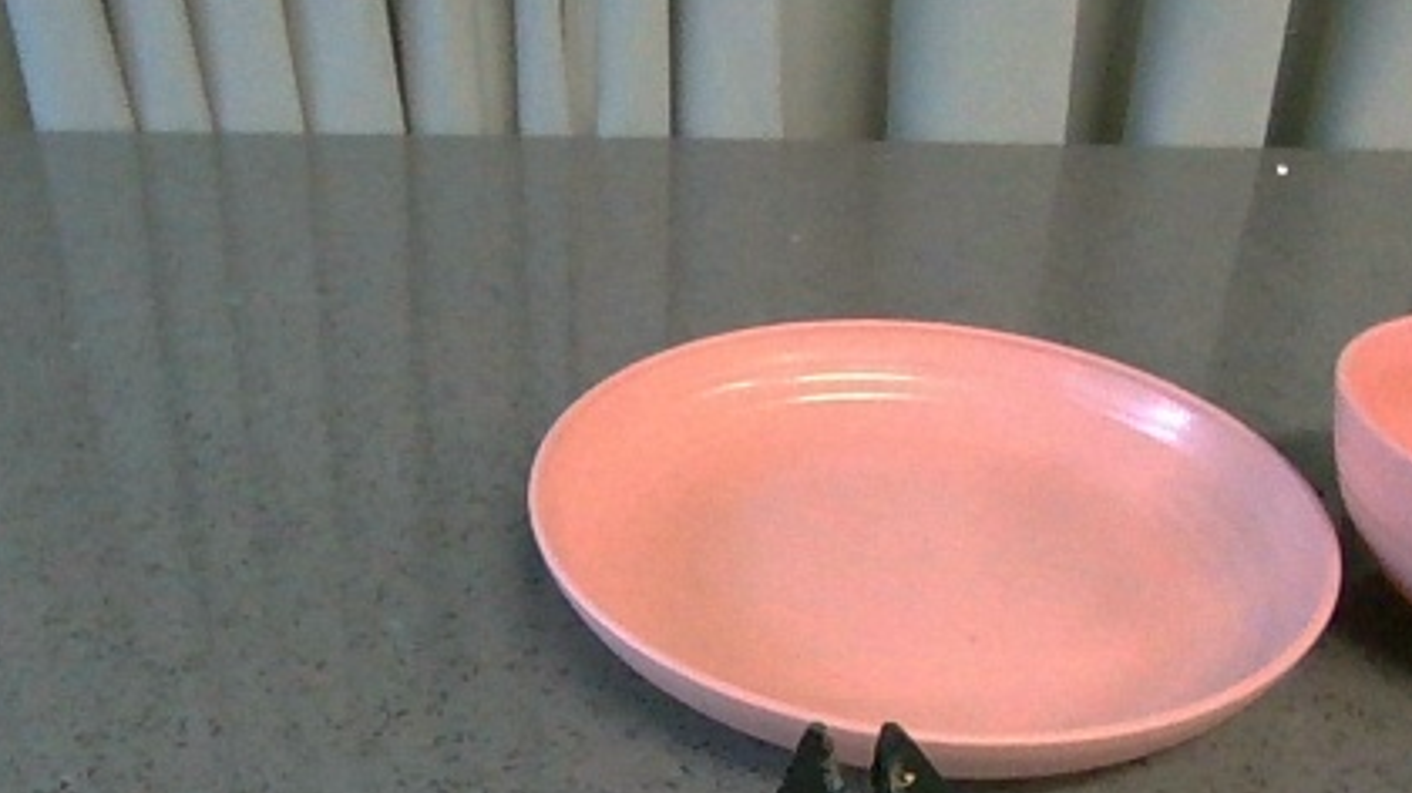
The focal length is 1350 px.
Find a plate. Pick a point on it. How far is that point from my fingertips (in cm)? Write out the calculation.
Where the fingertips would meet: at (822, 744), depth ≈ 10.2 cm
Plate: at (939, 522), depth ≈ 36.2 cm
Forward = object depth - fingertip depth = 36.2 - 10.2 = 26.0 cm
Right of the fingertips ≈ 5.4 cm
Down from the fingertips ≈ -0.5 cm
Total distance = √(forward² + right² + down²) = √(26.0² + 5.4² + (-0.5)²) = 26.6 cm
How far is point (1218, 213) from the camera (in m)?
0.63
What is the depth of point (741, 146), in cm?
70.5
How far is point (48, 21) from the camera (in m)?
0.68
